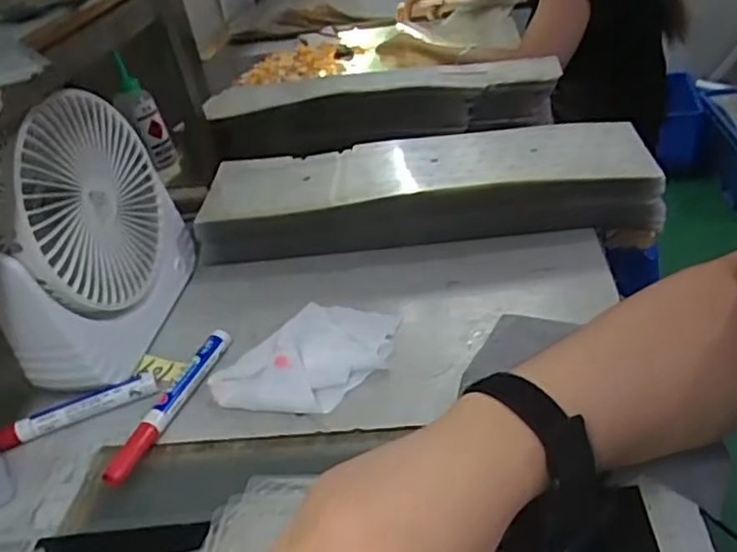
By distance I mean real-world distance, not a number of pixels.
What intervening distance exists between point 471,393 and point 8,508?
1.065ft

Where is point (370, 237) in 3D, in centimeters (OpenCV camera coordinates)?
(0.2, -3.7, 60.8)

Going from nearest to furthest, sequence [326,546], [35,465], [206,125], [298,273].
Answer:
1. [326,546]
2. [35,465]
3. [298,273]
4. [206,125]

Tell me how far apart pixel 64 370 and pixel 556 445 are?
0.366 meters

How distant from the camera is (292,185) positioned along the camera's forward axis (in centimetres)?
64.0

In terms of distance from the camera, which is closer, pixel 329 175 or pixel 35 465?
pixel 35 465

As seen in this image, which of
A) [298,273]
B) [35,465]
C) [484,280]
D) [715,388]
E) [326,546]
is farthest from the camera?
[298,273]

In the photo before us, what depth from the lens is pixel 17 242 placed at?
1.449 feet

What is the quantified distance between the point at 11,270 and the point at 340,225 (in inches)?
10.46

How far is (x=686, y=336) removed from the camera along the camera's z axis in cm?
35.2

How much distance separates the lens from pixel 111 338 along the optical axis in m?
0.505

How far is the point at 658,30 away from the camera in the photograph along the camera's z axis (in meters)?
1.175

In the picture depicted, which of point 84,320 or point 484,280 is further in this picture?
point 484,280

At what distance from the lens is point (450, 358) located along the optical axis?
0.477m

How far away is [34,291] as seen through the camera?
1.488ft

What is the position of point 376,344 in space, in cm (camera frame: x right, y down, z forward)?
(0.6, 5.3, 49.6)

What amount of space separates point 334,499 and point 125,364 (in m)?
0.315

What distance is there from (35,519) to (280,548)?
0.253m

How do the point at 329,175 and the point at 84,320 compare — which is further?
the point at 329,175

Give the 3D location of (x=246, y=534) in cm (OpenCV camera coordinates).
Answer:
(-6.2, 13.2, 33.3)

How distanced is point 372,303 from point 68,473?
0.849ft

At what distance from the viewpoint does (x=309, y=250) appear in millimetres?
627

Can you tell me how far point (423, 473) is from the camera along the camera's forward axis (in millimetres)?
267
